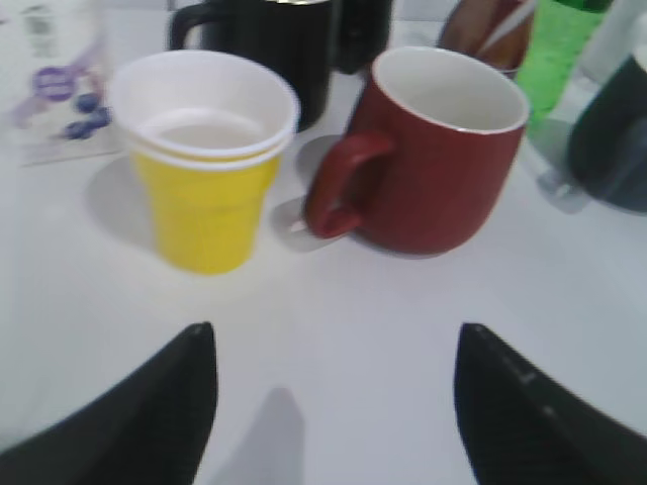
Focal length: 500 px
Q1. If you stretched a string from the yellow cup at <204, 163> straight to the spot at pixel <282, 66>, how long would it be? In meters, please. Leave out the unit. Don't guess: give "null" if it isn't shown.
A1. 0.135

Q2. camera to the spot at pixel <99, 237> distance pls
In meters, please. Leave out the unit.
A2. 0.241

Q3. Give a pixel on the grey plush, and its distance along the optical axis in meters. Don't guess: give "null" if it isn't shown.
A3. null

Q4. Depth to the spot at pixel <227, 124>, please. In meters, please. Leave out the unit.
A4. 0.222

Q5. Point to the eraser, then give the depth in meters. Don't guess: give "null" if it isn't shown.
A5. null

